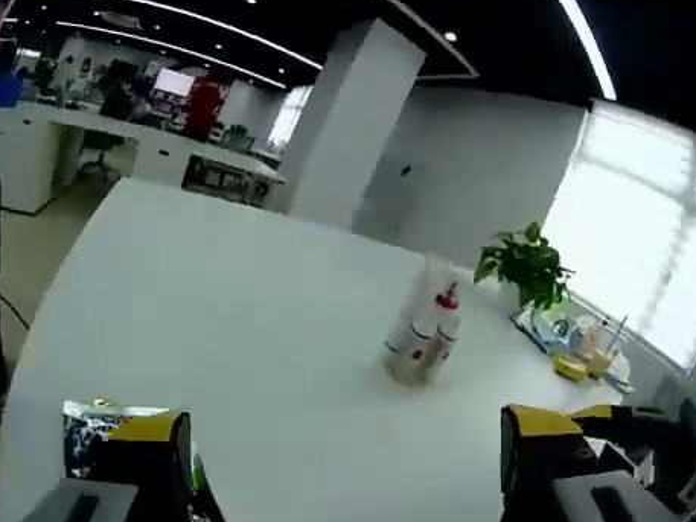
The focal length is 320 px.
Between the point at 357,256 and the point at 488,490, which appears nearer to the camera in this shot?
the point at 488,490

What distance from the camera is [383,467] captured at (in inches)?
10.62

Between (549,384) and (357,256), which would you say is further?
(357,256)

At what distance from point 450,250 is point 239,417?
9.191 ft

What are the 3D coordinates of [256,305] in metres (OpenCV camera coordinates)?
(-0.139, 0.067, 0.475)

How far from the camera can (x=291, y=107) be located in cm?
429.8

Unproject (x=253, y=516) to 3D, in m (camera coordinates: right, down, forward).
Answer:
(-0.068, 0.188, 0.174)

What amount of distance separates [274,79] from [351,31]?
2263 mm

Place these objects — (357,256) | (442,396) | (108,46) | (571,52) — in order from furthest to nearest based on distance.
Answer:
(108,46) → (571,52) → (357,256) → (442,396)

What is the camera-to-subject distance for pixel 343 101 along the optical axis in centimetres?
267.8

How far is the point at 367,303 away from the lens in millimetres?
673

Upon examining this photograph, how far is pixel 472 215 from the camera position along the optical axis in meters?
2.73

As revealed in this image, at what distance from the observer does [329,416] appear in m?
0.32

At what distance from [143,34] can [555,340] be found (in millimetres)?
6528

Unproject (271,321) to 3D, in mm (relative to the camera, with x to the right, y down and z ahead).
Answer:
(-110, 88, 451)

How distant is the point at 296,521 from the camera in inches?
7.23

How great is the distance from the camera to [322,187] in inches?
116.30

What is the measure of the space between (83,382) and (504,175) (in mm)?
2977

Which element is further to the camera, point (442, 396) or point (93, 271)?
point (442, 396)

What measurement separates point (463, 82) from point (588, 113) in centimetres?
147.8

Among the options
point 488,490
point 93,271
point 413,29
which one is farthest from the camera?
point 413,29

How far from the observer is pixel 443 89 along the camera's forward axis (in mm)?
3197

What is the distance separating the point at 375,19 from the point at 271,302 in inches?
122.66
